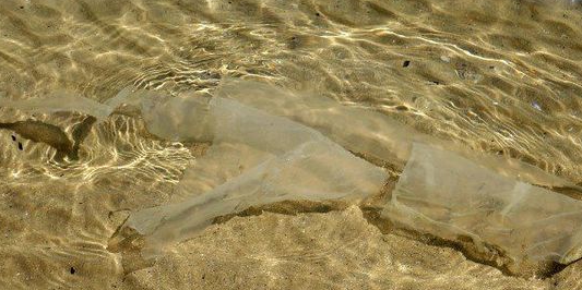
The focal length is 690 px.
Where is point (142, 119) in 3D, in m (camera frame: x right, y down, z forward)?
(-0.81, -0.14, 3.73)

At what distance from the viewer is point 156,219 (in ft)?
11.0

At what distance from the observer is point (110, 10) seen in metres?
4.14

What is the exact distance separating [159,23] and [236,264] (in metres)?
1.64

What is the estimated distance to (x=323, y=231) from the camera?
3409mm

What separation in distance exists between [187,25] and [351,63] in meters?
1.02

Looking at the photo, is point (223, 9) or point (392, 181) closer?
point (392, 181)

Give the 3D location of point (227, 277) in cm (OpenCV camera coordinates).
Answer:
(-30, 63, 324)

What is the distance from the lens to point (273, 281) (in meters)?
3.24

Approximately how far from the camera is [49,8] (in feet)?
13.5

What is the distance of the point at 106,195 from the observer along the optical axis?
344 centimetres

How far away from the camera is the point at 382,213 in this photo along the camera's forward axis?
11.4 feet

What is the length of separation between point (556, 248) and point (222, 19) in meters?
2.28

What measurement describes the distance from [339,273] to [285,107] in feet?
3.15

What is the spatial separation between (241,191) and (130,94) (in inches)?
36.4

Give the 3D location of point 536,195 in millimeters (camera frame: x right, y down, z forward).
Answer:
(1244, 257, 3491)

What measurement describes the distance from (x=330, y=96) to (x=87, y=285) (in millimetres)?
1635

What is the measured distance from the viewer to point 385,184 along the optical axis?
139 inches

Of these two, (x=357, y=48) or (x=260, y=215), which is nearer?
(x=260, y=215)

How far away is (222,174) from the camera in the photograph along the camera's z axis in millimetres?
3463
